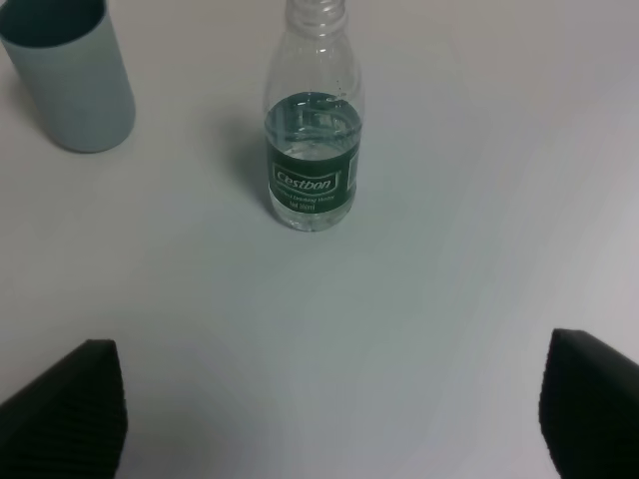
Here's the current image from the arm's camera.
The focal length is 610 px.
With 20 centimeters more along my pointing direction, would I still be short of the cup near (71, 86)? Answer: yes
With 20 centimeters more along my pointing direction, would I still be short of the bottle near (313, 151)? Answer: yes
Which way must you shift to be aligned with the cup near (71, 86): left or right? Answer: I'd say left.
